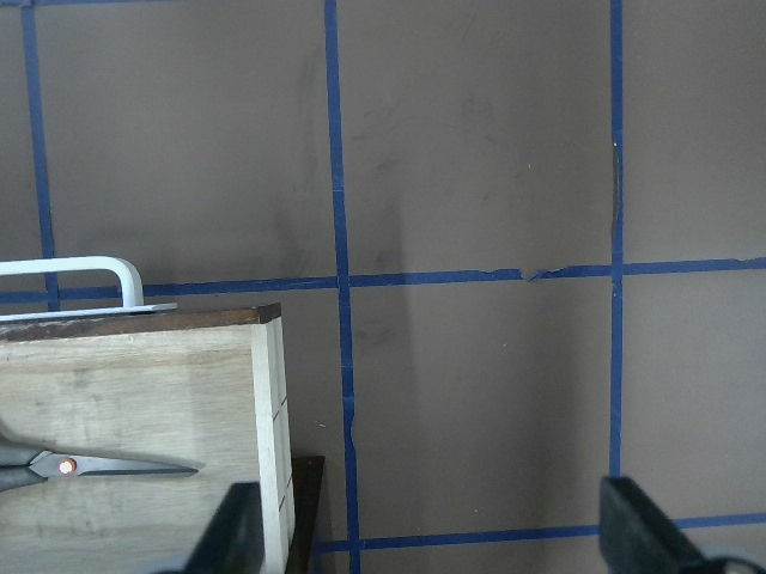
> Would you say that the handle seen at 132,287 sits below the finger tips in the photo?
No.
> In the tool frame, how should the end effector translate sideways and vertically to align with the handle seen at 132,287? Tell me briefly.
The gripper should go 6.3 inches left and 1.7 inches up.
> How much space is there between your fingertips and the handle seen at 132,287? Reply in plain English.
Straight-line range from the fingertips to the handle seen at 132,287: 9.2 inches.
